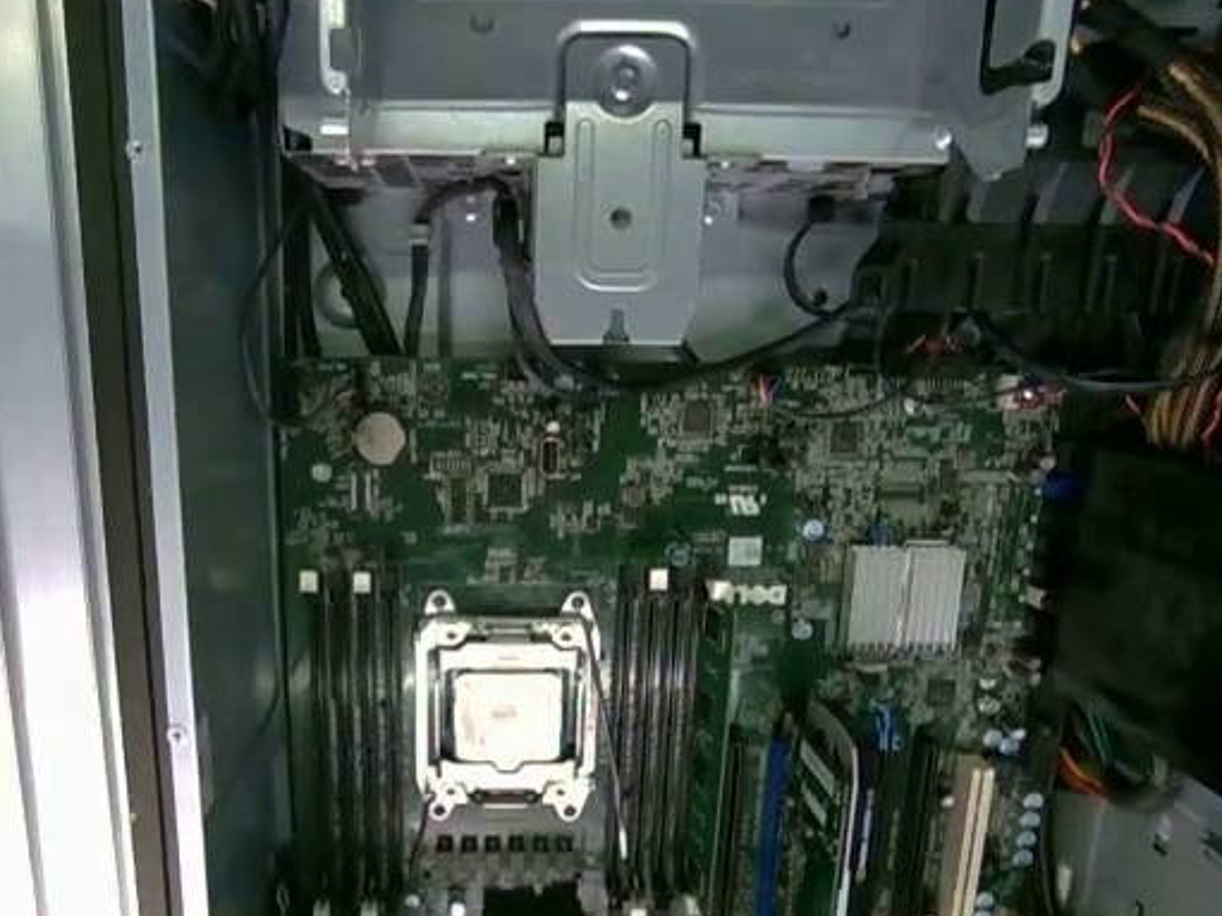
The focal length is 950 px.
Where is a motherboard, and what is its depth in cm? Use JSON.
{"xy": [680, 656], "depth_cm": 38.6}
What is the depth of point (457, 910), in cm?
41.2
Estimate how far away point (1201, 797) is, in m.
0.323
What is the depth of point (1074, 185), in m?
0.272
